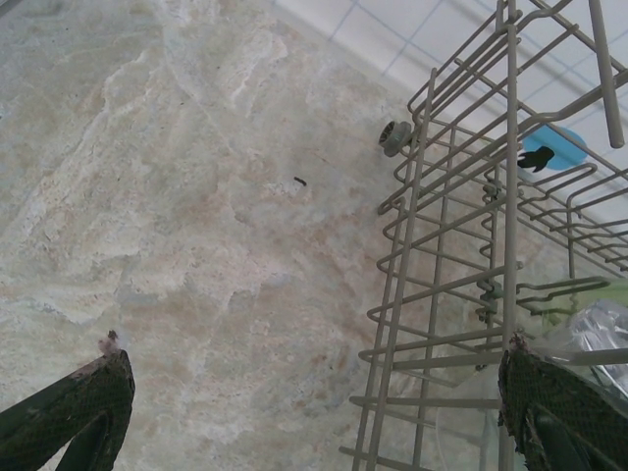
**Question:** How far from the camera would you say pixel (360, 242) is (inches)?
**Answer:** 13.3 in.

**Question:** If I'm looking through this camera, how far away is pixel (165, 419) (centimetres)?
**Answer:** 22.9 cm.

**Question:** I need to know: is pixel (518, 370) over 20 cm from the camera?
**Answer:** No.

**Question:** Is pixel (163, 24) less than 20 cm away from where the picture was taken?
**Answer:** No.

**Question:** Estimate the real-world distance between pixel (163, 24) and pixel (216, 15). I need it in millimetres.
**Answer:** 55 mm.

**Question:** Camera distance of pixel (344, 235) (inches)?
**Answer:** 13.1 in.

